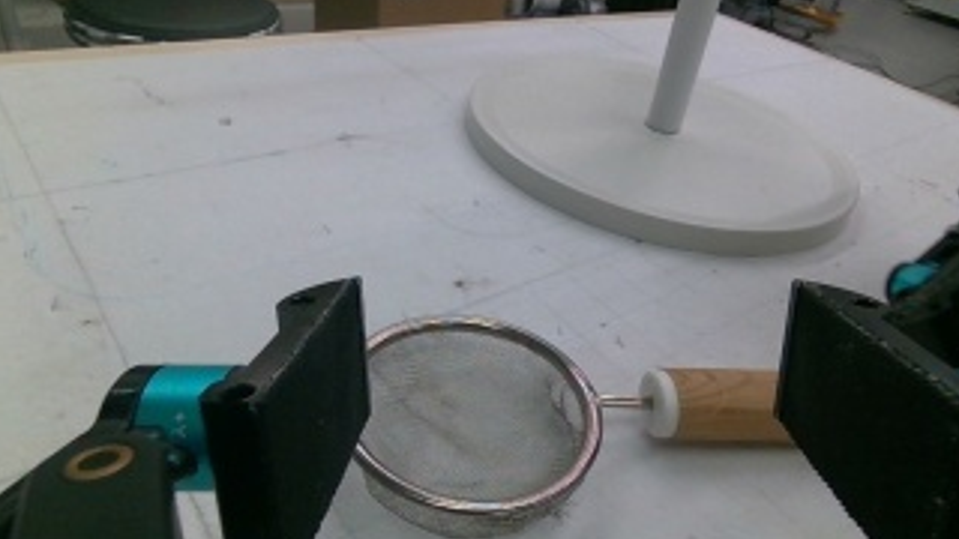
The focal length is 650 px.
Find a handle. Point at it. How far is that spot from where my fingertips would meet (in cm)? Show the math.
Where the fingertips would meet: pixel (568, 336), depth ≈ 11.4 cm
Handle: pixel (708, 402), depth ≈ 18.3 cm
Forward = object depth - fingertip depth = 18.3 - 11.4 = 6.9 cm
Right of the fingertips ≈ 4.6 cm
Down from the fingertips ≈ 2.3 cm
Distance = sqrt(forward^2 + right^2 + down^2) = sqrt(6.9^2 + 4.6^2 + 2.3^2) = 8.6 cm
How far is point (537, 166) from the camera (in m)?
0.290
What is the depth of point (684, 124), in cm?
36.2
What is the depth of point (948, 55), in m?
3.457
